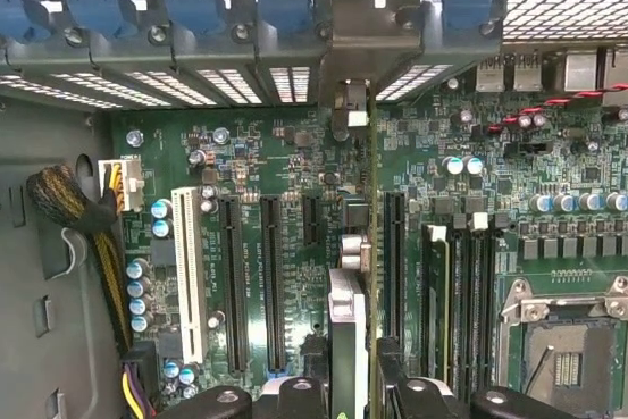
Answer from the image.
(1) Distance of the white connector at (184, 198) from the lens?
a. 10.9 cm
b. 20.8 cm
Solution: b
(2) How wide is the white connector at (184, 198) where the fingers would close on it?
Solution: 1.3 cm
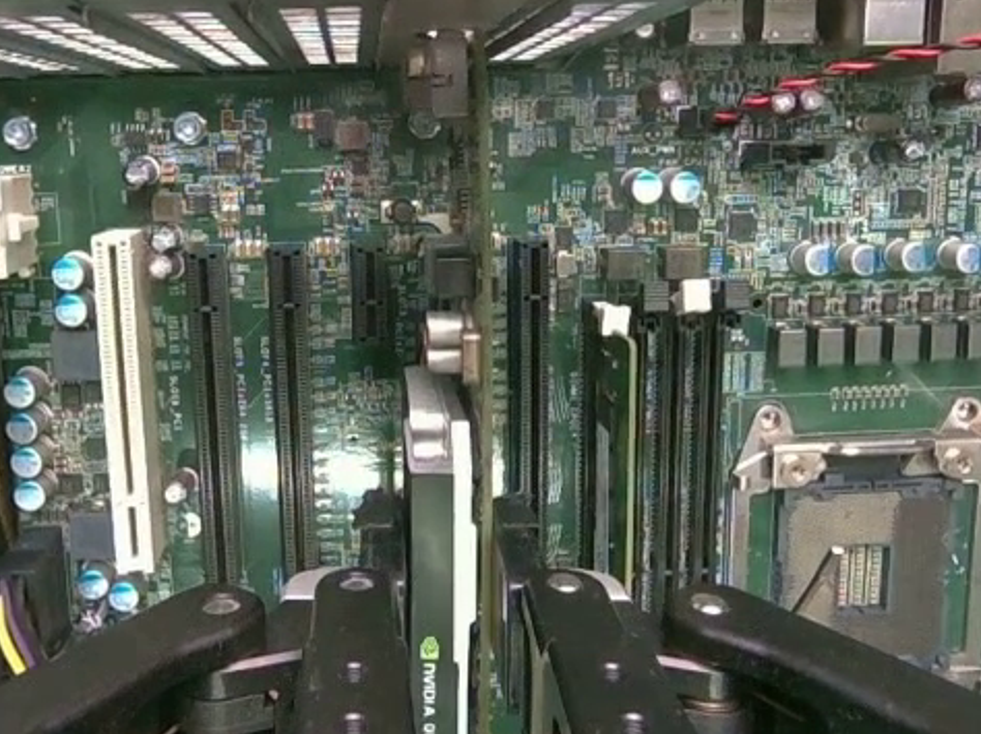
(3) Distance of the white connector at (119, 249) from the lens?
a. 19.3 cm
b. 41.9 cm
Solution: a
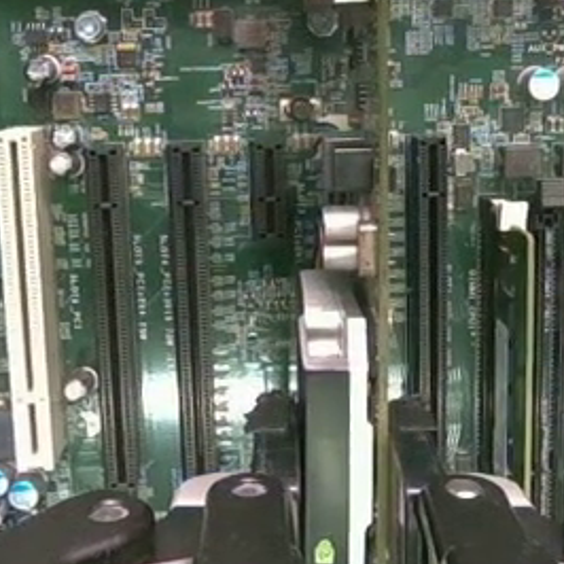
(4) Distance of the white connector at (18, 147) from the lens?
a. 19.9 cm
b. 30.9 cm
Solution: a
